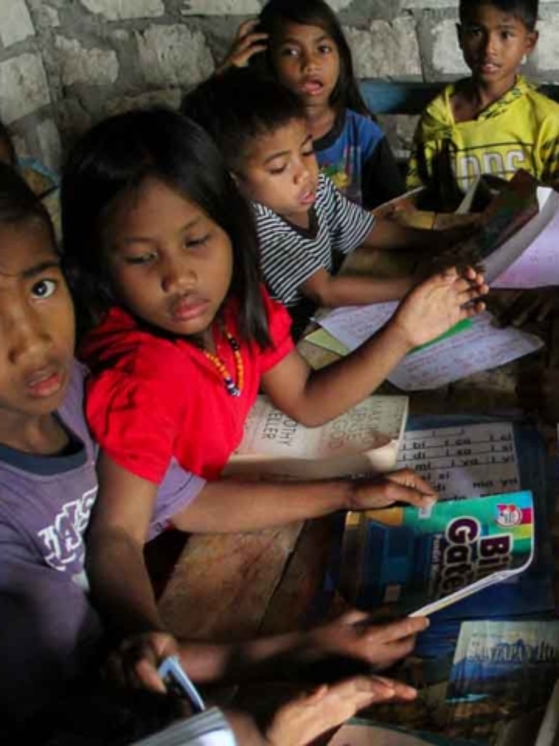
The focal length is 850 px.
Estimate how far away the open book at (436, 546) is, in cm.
89.6
